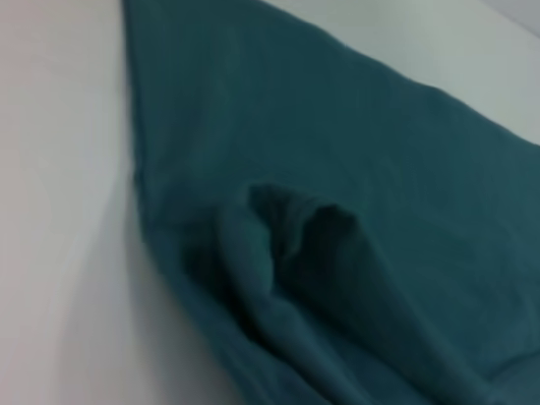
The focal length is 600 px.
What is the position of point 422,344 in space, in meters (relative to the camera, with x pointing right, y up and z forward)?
(0.076, -0.071, 0.302)

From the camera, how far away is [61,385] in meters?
0.20

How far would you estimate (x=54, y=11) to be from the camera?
0.33m

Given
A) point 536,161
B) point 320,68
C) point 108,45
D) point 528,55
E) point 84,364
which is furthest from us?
point 528,55

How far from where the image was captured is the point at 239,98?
377 mm

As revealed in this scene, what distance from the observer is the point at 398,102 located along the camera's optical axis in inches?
20.46

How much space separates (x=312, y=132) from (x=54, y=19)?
17.2 centimetres

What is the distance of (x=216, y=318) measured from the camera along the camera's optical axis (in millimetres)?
254

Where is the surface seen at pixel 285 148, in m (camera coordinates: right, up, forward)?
(0.010, 0.033, 0.372)

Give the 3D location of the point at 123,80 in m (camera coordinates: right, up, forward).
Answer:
(-0.079, 0.066, 0.327)

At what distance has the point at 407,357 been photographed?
0.30 meters

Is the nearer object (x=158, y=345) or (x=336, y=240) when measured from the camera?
(x=158, y=345)

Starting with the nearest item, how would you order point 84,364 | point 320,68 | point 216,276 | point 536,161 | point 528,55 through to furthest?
point 84,364, point 216,276, point 320,68, point 536,161, point 528,55

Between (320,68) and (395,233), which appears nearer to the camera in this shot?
(395,233)

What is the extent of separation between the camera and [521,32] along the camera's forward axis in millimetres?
987

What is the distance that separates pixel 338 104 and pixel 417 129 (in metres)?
0.09

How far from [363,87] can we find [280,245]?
9.10 inches

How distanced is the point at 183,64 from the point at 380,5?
1.203ft

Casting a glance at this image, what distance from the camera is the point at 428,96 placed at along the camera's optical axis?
22.39 inches

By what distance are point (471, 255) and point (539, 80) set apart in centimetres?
54.7

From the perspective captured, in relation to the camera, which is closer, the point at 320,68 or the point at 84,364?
the point at 84,364

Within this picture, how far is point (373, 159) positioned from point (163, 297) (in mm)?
224

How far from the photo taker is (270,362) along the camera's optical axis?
0.835 ft
